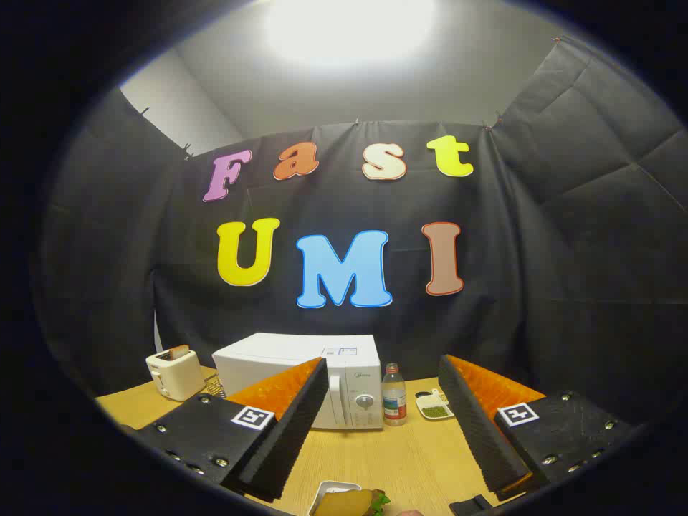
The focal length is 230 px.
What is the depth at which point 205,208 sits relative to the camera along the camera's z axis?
1.050m

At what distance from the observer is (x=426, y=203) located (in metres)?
0.845

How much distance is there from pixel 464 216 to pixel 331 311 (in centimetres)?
65.5

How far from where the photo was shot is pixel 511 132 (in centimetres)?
66.4

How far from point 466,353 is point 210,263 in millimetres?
1161

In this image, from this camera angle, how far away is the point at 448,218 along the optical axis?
2.680 feet

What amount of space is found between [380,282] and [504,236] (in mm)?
515

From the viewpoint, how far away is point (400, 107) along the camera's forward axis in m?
1.717

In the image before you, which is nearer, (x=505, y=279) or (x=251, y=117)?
(x=505, y=279)

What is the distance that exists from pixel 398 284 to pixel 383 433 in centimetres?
56.1

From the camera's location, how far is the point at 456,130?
89.8 cm

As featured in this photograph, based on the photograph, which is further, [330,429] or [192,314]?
[192,314]

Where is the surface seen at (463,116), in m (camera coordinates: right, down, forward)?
(1.020, -1.553, 1.596)

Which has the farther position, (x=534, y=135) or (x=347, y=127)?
(x=347, y=127)

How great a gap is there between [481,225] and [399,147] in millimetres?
543

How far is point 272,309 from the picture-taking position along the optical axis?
2.881 feet

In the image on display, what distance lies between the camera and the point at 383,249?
84.2 centimetres

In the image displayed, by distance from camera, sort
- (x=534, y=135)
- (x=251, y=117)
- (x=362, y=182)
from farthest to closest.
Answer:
(x=251, y=117) → (x=362, y=182) → (x=534, y=135)

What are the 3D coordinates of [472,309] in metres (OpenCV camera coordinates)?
(0.454, 0.214, 0.730)

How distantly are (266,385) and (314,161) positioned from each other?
106.9 cm

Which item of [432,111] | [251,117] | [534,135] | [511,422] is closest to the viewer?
[511,422]

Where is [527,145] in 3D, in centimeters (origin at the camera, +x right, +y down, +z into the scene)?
(65.3, -51.0, 57.9)

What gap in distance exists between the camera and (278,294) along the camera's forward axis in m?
0.886
